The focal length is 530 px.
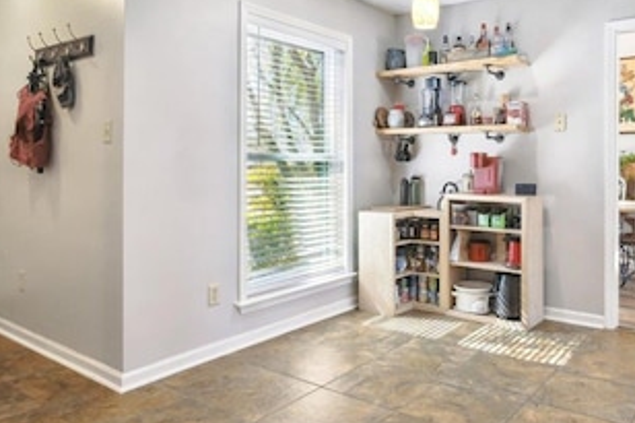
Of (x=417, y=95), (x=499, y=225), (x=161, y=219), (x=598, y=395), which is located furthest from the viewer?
(x=417, y=95)

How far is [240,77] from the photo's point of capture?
3.36 m

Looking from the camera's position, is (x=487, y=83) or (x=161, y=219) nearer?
(x=161, y=219)

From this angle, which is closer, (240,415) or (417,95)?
(240,415)

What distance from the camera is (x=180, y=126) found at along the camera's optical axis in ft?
10.2

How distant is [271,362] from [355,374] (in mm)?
532

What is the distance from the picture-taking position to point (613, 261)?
351cm

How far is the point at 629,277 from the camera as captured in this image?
4999 mm

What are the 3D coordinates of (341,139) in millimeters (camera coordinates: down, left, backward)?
(-589, -218, -4189)

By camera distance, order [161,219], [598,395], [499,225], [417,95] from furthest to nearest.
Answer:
[417,95]
[499,225]
[161,219]
[598,395]

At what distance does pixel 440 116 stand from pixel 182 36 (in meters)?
2.06

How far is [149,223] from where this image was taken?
302cm

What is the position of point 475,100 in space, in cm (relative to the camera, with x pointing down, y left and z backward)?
(-91, -130, -411)

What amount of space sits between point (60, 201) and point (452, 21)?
3.13 meters

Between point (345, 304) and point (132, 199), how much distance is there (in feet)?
6.41

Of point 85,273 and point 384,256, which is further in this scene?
point 384,256

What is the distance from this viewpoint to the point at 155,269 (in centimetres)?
307

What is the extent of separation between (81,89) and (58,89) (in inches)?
8.2

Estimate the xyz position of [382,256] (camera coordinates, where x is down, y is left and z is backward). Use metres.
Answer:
(0.33, -0.53, -4.10)

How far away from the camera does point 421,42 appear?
432cm

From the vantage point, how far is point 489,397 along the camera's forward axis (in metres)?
2.66

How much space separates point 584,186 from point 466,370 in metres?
1.62

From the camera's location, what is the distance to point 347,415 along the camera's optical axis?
2.56 m
